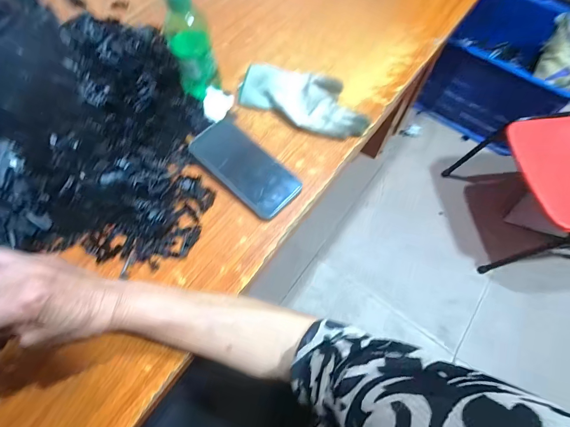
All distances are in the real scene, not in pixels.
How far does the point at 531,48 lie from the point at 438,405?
60.69 inches

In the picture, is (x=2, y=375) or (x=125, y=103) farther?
(x=125, y=103)

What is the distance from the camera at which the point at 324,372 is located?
0.829ft

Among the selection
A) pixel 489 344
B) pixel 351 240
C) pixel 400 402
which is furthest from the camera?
pixel 489 344

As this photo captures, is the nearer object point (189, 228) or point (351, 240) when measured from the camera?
point (189, 228)

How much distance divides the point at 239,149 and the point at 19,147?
0.920 feet

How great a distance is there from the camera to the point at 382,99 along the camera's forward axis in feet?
1.673

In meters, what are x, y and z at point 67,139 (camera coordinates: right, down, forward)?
(-0.291, -0.100, 0.405)

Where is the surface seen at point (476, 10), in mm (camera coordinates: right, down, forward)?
(804, -850, 1268)

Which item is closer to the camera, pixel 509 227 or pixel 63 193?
pixel 63 193

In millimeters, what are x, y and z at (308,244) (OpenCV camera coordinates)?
(79, 105, 1033)

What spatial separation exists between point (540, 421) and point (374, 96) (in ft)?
1.575

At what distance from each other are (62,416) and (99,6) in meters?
0.709

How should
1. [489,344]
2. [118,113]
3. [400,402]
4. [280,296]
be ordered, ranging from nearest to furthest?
1. [400,402]
2. [118,113]
3. [280,296]
4. [489,344]

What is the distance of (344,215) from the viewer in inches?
42.91

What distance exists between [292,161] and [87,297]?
0.304m

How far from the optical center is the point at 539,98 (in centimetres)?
103.4

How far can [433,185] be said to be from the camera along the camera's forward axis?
118.6cm

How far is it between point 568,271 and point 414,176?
0.624 m

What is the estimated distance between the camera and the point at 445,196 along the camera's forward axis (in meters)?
1.173

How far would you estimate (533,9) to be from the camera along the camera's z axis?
115.3cm

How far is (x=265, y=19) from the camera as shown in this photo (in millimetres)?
608

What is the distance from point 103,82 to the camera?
447 millimetres
